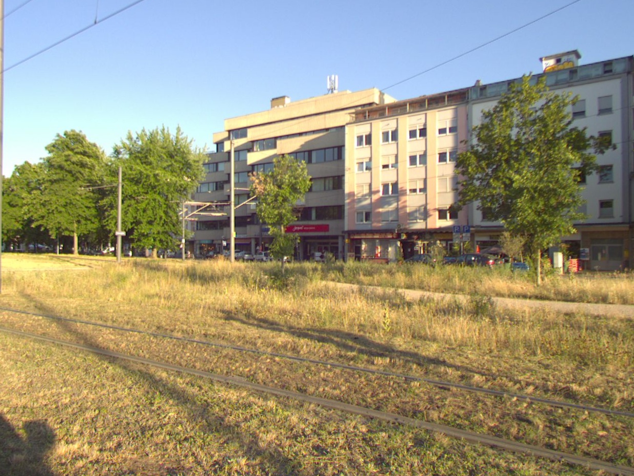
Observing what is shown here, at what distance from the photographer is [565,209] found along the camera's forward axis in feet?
57.3

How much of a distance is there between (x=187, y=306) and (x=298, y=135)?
225 feet

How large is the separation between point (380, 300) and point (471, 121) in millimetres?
44673

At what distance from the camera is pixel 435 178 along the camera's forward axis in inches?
2217

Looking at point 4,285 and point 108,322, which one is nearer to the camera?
point 108,322

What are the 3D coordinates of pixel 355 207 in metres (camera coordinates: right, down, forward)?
(4.37, -3.51, 61.58)

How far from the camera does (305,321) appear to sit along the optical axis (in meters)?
10.9

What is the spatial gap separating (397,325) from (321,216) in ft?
231

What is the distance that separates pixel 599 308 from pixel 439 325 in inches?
211

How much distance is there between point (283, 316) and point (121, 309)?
4.12m

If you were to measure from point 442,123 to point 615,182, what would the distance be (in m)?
16.5

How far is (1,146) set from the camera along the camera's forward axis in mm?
15819

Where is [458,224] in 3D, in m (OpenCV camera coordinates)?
(14.29, -1.37, 54.91)

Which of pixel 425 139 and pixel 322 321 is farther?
pixel 425 139

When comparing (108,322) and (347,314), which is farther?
(347,314)

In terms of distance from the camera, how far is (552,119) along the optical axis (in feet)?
124

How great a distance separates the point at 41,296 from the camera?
15633mm

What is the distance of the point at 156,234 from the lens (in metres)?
58.5

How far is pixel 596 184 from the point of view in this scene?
48445 mm

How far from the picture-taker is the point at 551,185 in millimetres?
17326

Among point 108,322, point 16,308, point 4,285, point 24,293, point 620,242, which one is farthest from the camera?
point 620,242

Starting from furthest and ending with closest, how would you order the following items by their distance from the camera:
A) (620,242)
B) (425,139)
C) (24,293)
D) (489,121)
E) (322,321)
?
(425,139) > (620,242) > (489,121) > (24,293) > (322,321)

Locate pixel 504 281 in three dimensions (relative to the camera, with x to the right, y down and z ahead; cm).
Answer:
(638, 146, 1875)
